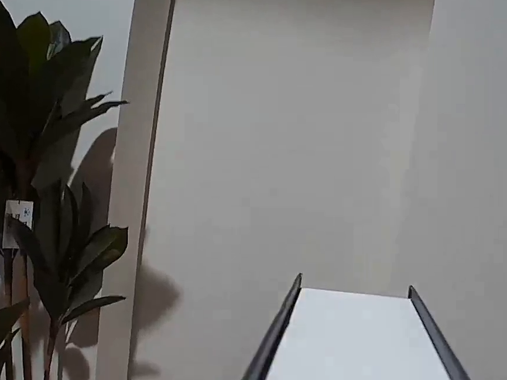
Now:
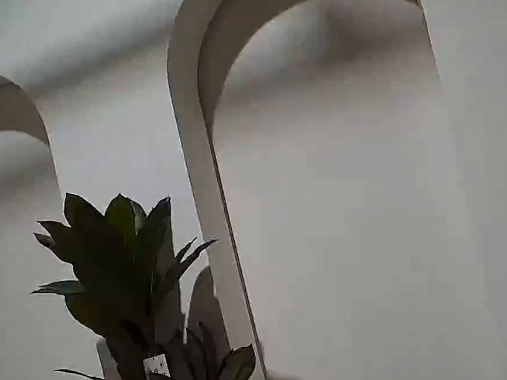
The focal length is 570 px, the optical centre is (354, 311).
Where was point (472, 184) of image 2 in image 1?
[416, 156]
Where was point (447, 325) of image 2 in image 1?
[338, 286]
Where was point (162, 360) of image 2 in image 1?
[28, 207]
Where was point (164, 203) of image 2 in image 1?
[91, 42]
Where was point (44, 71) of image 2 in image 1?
out of view
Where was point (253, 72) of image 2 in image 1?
out of view
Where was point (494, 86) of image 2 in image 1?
[481, 65]
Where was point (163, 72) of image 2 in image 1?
out of view
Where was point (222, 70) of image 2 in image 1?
out of view
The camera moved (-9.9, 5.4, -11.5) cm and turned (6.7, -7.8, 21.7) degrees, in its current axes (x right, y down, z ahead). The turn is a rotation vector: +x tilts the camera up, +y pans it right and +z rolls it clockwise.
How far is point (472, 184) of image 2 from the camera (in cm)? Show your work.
In image 1: (416, 156)
Lens distortion: small
With the camera's turn undone = (416, 156) rotated by (-6.7, 7.8, -21.7) degrees = (442, 196)
Disparity in x = 442 - 472 = -30 px
Pixels from centre = 442 - 354 = 88 px
Depth = (focal length × move right - pixels from centre × move ahead) / disparity = (570 × (-9.9) - 88 × (-11.5)) / (-30) = (-5643 - (-1012)) / (-30) = -4631 / (-30) = 154.4 cm
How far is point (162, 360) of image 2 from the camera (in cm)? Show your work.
In image 1: (28, 207)
Lens distortion: too large to triangulate
Depth by eye ≈ 165.1 cm
